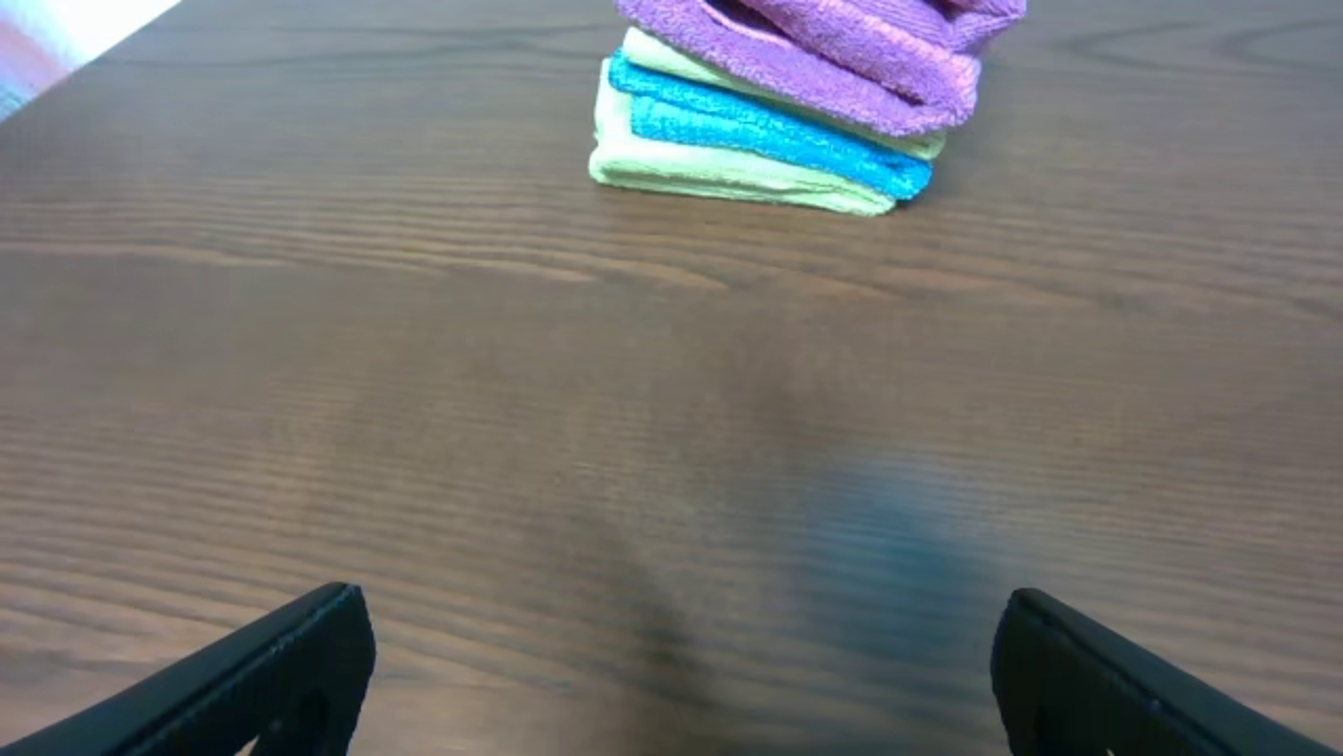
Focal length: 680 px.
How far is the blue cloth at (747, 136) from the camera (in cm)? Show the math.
Actual span ≈ 15.3 cm
Edges: (614, 88), (914, 196)
Apparent span = √((914 − 614)² + (196 − 88)²) = 319 px
Depth = focal length × actual span / apparent span = 680 × 15.3 / 319 = 32.6 cm
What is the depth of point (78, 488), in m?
0.26
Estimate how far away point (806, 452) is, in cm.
25.3
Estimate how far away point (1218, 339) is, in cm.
27.5
